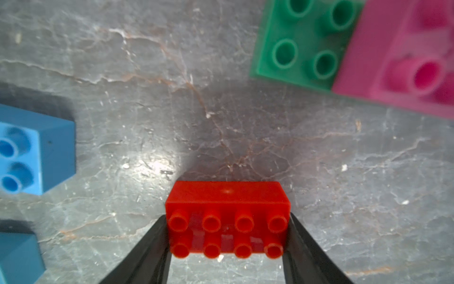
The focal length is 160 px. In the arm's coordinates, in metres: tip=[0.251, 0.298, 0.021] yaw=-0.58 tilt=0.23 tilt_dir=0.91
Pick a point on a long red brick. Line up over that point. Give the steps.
Long red brick: at (227, 216)
Where the gripper would land: (232, 229)
Error right in the image ≈ -0.004 m
Error up in the image ≈ 0.017 m
Image right, in the arm's axes = (cos(yaw), sin(yaw)) = (cos(-0.58), sin(-0.58)) = (0.836, -0.548)
Image up, in the arm's axes = (-sin(yaw), cos(yaw)) = (0.548, 0.836)
Move = error right * image right + error up * image up = -0.004 * (0.836, -0.548) + 0.017 * (0.548, 0.836) = (0.006, 0.016) m
New position = tip + move = (0.251, 0.298) + (0.006, 0.016) = (0.257, 0.314) m
Distance to move = sqrt(0.006^2 + 0.016^2) = 0.017 m
Already lined up (within 0.02 m)? 0.017 < 0.02, so yes
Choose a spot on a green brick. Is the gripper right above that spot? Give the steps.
Green brick: at (302, 41)
Where the gripper would land: (232, 229)
Error right in the image ≈ 0.025 m
Error up in the image ≈ 0.092 m
Image right, in the arm's axes = (cos(yaw), sin(yaw)) = (cos(-0.58), sin(-0.58)) = (0.836, -0.548)
Image up, in the arm's axes = (-sin(yaw), cos(yaw)) = (0.548, 0.836)
Move = error right * image right + error up * image up = 0.025 * (0.836, -0.548) + 0.092 * (0.548, 0.836) = (0.071, 0.063) m
New position = tip + move = (0.251, 0.298) + (0.071, 0.063) = (0.322, 0.361) m
Distance to move = sqrt(0.071^2 + 0.063^2) = 0.095 m
Lined up (within 0.02 m)? 0.095 >= 0.02, so no
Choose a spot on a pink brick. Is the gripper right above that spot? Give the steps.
Pink brick: at (403, 56)
Where the gripper would land: (232, 229)
Error right in the image ≈ 0.045 m
Error up in the image ≈ 0.082 m
Image right, in the arm's axes = (cos(yaw), sin(yaw)) = (cos(-0.58), sin(-0.58)) = (0.836, -0.548)
Image up, in the arm's axes = (-sin(yaw), cos(yaw)) = (0.548, 0.836)
Move = error right * image right + error up * image up = 0.045 * (0.836, -0.548) + 0.082 * (0.548, 0.836) = (0.083, 0.044) m
New position = tip + move = (0.251, 0.298) + (0.083, 0.044) = (0.334, 0.342) m
Distance to move = sqrt(0.083^2 + 0.044^2) = 0.094 m
Lined up (within 0.02 m)? 0.094 >= 0.02, so no
